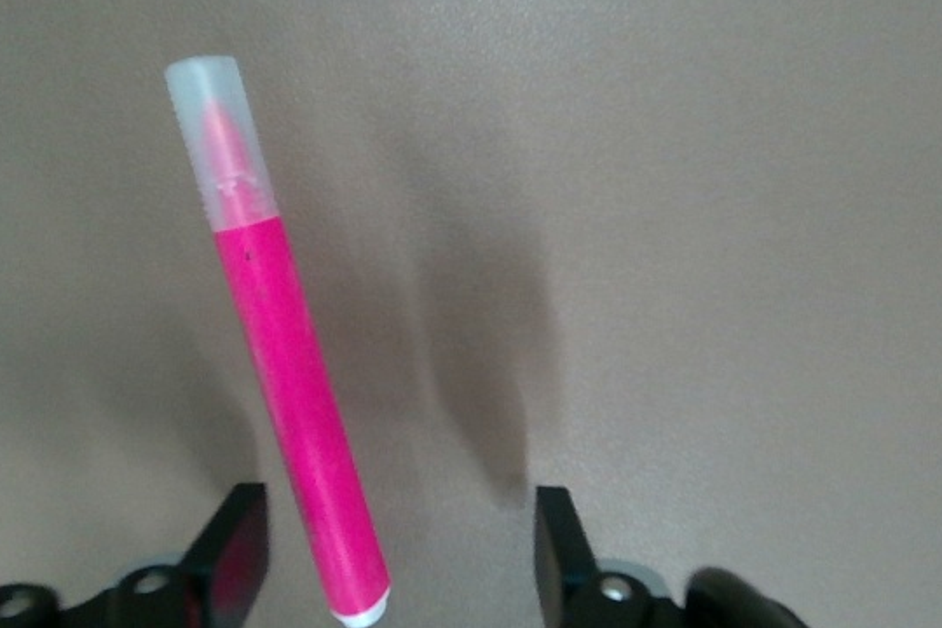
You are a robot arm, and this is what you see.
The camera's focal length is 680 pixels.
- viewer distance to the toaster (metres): toaster not found
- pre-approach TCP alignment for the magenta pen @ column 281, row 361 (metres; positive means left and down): 0.02, -0.04
